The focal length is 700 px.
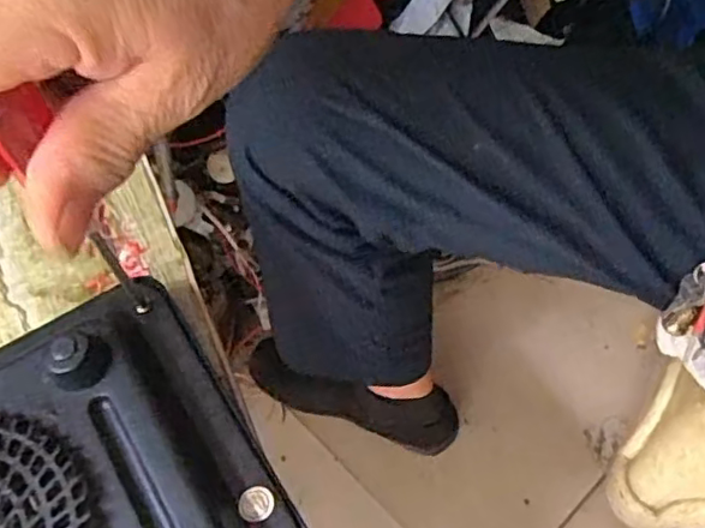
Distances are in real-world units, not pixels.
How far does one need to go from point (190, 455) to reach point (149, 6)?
0.20 meters

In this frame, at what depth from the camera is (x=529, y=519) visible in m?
0.76

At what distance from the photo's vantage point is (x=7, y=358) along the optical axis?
0.35m

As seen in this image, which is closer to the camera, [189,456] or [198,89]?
[198,89]

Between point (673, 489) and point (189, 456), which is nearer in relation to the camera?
point (189, 456)

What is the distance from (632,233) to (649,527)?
427mm

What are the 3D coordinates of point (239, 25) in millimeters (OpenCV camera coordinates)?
(-33, -71, 213)

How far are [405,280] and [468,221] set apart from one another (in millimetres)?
104

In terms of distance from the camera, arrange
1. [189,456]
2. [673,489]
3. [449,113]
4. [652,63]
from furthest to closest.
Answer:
[673,489], [652,63], [449,113], [189,456]

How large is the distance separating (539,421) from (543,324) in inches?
5.19

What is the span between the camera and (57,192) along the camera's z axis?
0.680 feet

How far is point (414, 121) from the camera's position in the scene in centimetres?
41.1

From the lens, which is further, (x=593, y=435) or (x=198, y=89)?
(x=593, y=435)

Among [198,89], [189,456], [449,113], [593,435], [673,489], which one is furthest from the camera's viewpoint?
[593,435]

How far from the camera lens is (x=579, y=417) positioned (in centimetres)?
81.9

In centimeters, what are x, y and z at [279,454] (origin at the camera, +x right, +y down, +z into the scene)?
(-8.4, 22.5, 82.6)

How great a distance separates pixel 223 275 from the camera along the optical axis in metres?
0.87

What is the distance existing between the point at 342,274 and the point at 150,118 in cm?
30.7

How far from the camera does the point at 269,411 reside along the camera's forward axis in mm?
846

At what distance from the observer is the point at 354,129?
1.323ft

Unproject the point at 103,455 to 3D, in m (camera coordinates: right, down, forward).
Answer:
(-0.102, 0.079, 0.295)

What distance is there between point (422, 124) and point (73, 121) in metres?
0.24

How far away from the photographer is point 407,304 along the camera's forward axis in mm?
568
